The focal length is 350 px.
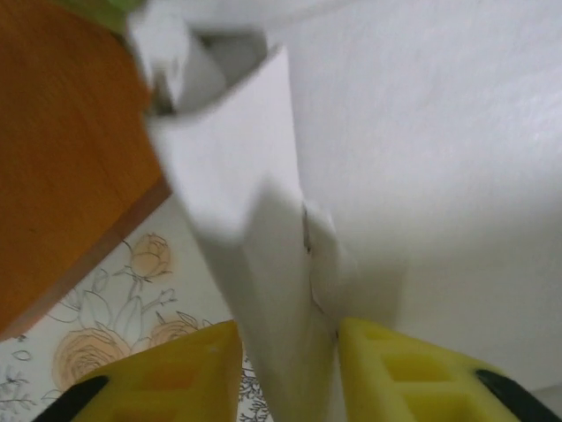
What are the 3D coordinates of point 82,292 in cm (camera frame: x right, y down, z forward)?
(-8.4, 3.5, 14.6)

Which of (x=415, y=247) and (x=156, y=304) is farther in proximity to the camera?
(x=156, y=304)

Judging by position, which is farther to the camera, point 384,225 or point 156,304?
point 156,304

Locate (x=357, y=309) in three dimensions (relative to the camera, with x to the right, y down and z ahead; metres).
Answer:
(0.026, 0.034, 0.118)

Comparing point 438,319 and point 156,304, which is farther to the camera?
point 156,304

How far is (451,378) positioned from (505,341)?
7.0cm

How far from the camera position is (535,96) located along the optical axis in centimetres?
11.1

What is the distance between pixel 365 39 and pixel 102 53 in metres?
0.092

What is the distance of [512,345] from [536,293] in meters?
0.019

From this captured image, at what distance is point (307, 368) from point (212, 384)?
0.131ft

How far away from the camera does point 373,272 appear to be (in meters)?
0.117

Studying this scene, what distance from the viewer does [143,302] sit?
0.140 metres

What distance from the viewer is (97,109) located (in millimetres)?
122

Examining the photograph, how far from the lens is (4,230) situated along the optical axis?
0.430 feet

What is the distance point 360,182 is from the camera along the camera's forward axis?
11.8 centimetres

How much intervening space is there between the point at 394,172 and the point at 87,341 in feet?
0.469

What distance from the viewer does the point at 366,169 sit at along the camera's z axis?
0.118 metres

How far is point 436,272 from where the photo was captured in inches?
4.58

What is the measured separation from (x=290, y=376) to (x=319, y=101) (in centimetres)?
8.7

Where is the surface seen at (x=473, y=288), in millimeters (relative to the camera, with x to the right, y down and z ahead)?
(65, 26, 115)

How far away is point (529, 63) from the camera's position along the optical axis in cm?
11.1
